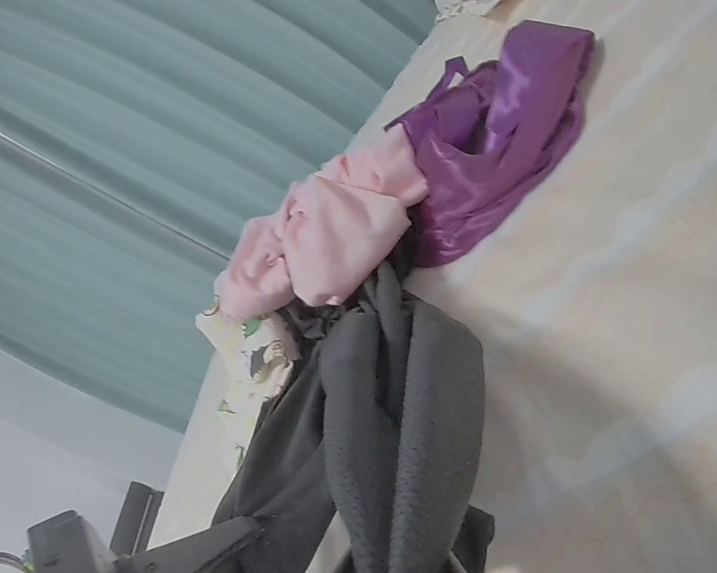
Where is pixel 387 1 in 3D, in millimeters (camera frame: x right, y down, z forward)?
(86, -1006, 1216)

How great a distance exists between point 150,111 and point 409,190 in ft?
5.191

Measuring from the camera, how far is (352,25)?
4.155ft

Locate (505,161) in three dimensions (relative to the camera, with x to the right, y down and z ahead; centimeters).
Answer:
(8.4, -7.3, 21.3)

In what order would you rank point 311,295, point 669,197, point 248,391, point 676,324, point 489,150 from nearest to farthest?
point 676,324
point 669,197
point 489,150
point 311,295
point 248,391

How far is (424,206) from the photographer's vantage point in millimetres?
266

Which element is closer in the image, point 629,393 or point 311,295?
point 629,393

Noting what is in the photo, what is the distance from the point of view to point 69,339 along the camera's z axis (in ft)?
7.059

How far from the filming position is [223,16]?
1.236 meters

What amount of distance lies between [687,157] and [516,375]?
120 millimetres

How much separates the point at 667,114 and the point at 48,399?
3.192 meters

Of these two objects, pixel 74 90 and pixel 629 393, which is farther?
pixel 74 90

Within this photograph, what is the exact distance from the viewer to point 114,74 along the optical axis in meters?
1.325

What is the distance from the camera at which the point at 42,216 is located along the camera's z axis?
1.665 m

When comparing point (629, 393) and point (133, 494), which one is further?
point (133, 494)

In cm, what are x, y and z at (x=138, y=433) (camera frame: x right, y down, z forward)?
(-160.6, 101.4, 247.5)

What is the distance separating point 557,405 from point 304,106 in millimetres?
1518

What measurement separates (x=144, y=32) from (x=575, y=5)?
61.16 inches

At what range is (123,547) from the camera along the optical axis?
1.874 metres

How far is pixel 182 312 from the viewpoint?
202.2 cm

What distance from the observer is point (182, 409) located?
256.5 centimetres

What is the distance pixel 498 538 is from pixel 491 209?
0.181 meters

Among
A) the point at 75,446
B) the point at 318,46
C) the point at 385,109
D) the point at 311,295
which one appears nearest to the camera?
the point at 311,295
